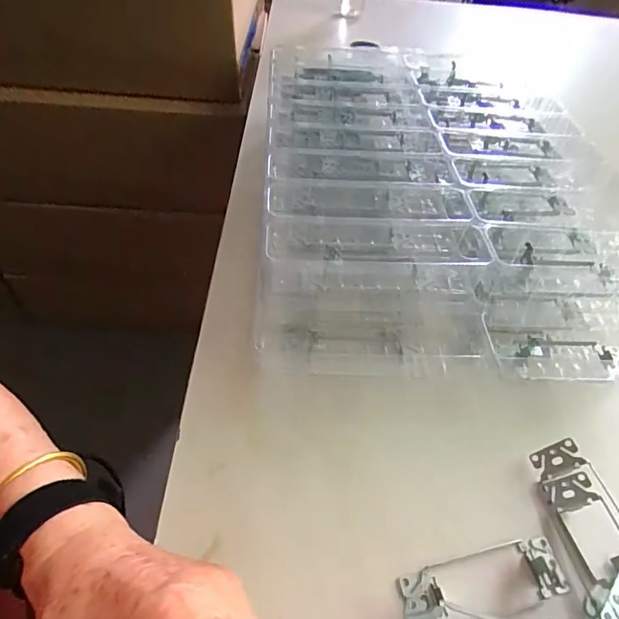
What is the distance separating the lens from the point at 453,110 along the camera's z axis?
0.516 metres

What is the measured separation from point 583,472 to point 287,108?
469mm

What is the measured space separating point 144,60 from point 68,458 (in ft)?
2.643

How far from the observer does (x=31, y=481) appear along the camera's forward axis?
263mm

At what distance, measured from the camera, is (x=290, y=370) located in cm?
34.6

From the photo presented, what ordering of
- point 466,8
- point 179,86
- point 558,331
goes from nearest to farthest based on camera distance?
point 558,331, point 179,86, point 466,8

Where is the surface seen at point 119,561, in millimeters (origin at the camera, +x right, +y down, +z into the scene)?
(-94, 126, 215)

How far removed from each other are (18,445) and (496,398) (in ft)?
1.066

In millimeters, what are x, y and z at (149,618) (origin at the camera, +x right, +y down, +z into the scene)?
(-68, 133, 183)

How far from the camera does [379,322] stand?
0.343m

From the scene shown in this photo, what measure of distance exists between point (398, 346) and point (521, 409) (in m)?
0.104

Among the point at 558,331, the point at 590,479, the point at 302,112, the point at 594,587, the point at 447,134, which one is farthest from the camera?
the point at 302,112

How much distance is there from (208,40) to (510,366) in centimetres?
73.1

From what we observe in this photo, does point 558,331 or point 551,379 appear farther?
point 558,331

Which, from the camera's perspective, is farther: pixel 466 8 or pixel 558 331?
pixel 466 8

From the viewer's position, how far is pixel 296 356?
0.349 metres

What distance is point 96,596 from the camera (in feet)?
0.661

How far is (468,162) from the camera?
17.13 inches

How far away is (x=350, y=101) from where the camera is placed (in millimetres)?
505

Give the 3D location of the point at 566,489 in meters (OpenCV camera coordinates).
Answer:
(0.180, 0.126, 0.291)

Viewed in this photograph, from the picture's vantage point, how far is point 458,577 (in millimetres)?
261

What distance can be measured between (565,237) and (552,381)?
0.132 metres
